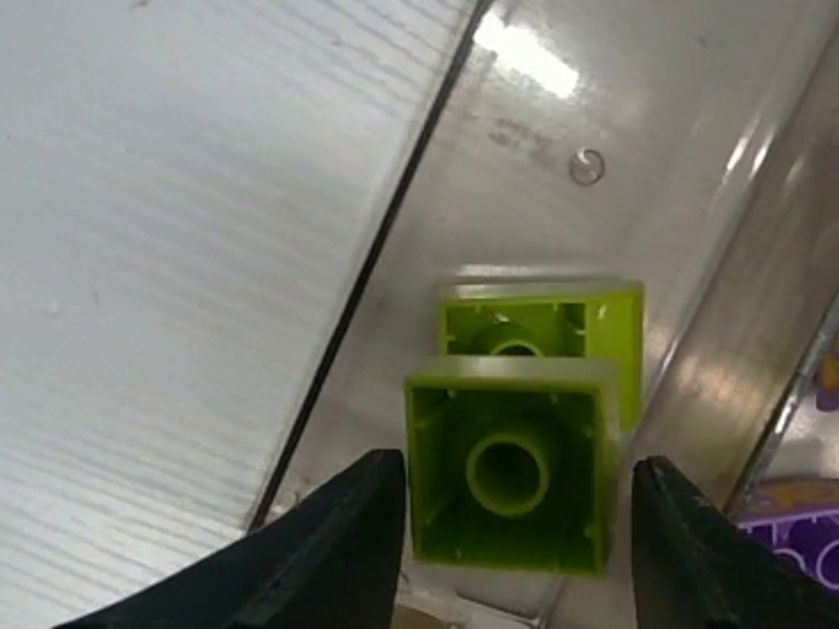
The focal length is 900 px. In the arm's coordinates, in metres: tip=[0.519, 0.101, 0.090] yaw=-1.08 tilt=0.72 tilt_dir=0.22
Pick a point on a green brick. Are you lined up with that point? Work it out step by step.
Green brick: at (511, 436)
Where the gripper would land if lowered vertically: (508, 467)
Error right in the image ≈ 0.001 m
Error up in the image ≈ 0.005 m
Image right, in the arm's axes = (cos(yaw), sin(yaw)) = (cos(-1.08), sin(-1.08)) = (0.471, -0.882)
Image up, in the arm's axes = (-sin(yaw), cos(yaw)) = (0.882, 0.471)
Move = error right · image right + error up · image up = 0.001 · (0.471, -0.882) + 0.005 · (0.882, 0.471) = (0.005, 0.001) m
Target = tip + move = (0.519, 0.101) + (0.005, 0.001) = (0.524, 0.102) m
Length of the move = √(0.005² + 0.001²) = 0.005 m
Lined up (within 0.02 m)? 0.005 < 0.02, so yes
